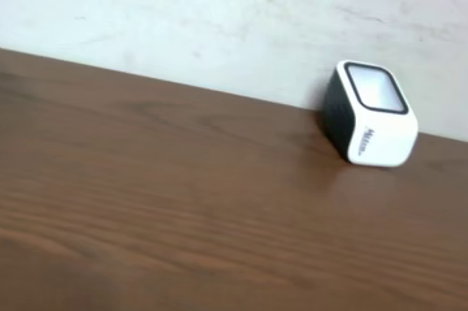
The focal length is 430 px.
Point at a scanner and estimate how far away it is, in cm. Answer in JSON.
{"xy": [374, 113], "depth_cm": 47.5}
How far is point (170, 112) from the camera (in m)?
0.508
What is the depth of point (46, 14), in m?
0.536
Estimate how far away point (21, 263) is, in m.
0.285
